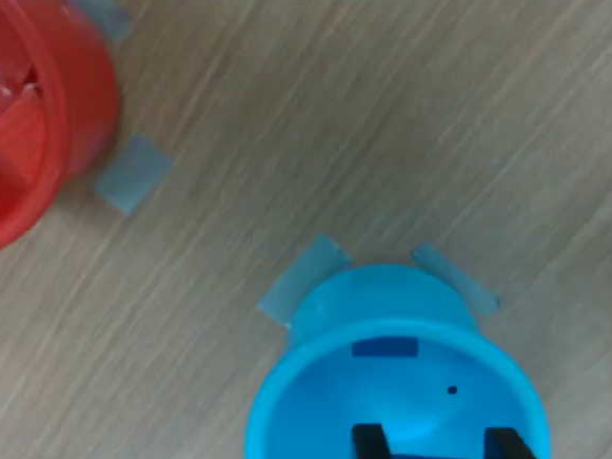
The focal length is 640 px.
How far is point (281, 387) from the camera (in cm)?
20.8
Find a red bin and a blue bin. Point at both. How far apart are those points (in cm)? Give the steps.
Red bin: at (44, 98), depth ≈ 18.2 cm
Blue bin: at (435, 389), depth ≈ 28.1 cm
Gap across the image ≈ 16.6 cm
Depth gap = 28.1 − 18.2 = 9.9 cm
Distance = √(gap across the image² + depth gap²) = √(16.6² + 9.9²) = 19.3 cm
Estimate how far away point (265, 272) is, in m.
0.275
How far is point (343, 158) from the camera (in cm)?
25.7
